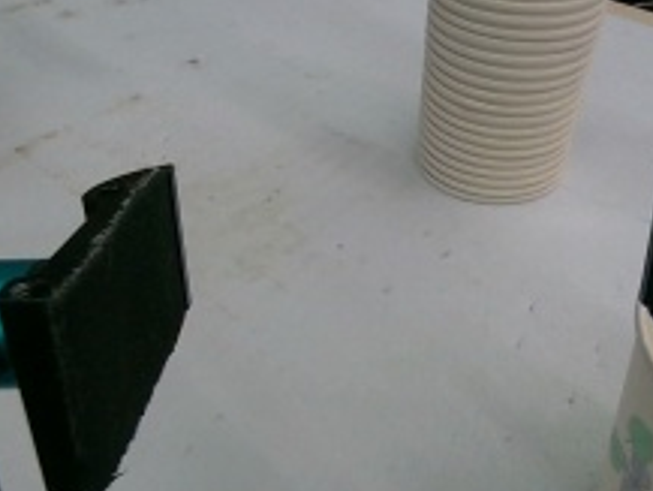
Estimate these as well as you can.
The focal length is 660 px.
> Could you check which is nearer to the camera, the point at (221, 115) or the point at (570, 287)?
point at (570, 287)
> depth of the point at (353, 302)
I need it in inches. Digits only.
10.0
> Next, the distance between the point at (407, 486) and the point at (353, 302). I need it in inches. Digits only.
3.0
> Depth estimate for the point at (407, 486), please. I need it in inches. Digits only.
7.8
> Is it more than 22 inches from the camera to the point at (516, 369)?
No.
